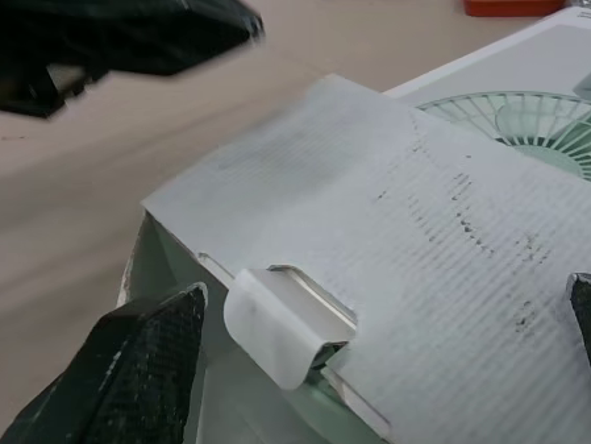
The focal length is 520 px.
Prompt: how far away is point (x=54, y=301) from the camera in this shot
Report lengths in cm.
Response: 26

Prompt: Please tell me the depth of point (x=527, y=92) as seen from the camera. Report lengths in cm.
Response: 19

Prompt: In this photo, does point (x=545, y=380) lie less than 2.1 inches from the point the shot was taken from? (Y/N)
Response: N

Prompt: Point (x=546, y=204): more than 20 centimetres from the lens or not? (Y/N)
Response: N

